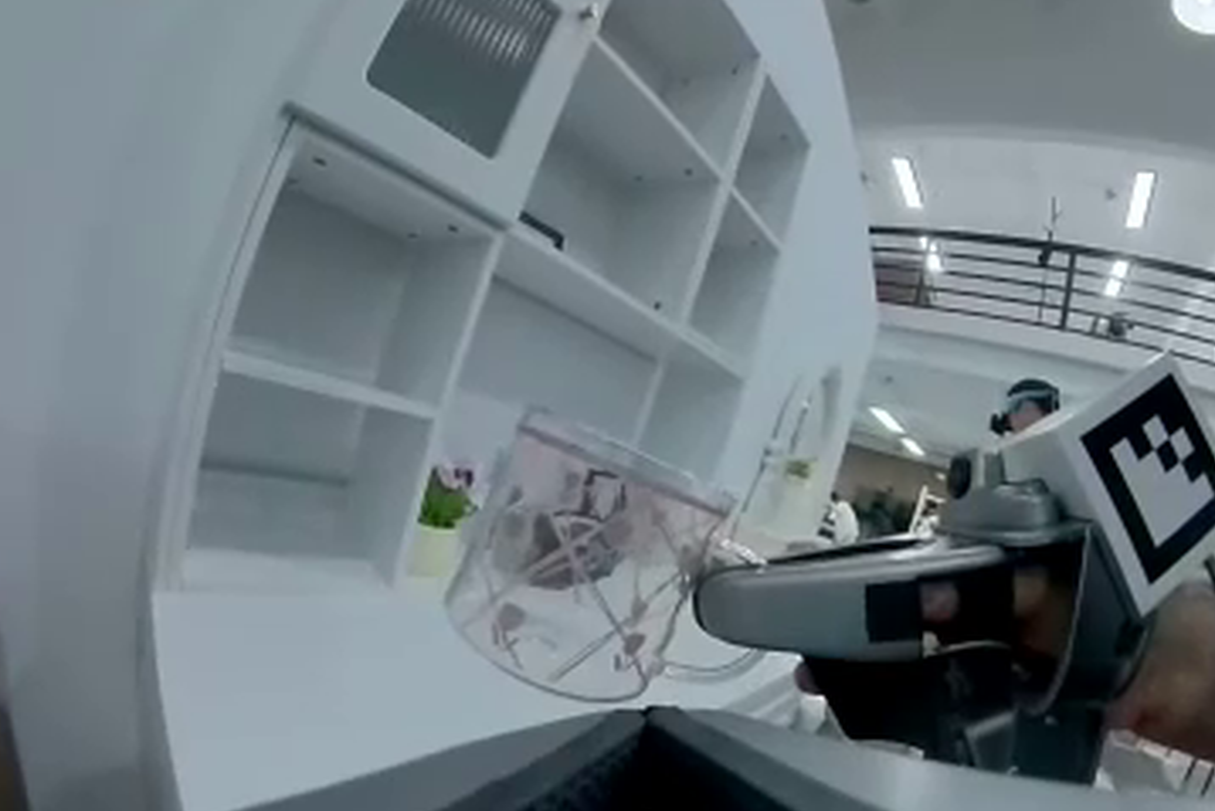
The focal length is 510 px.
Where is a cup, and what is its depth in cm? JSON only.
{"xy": [575, 561], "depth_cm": 15.2}
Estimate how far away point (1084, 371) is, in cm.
343.7
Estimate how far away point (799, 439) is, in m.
2.152
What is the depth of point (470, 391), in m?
0.920
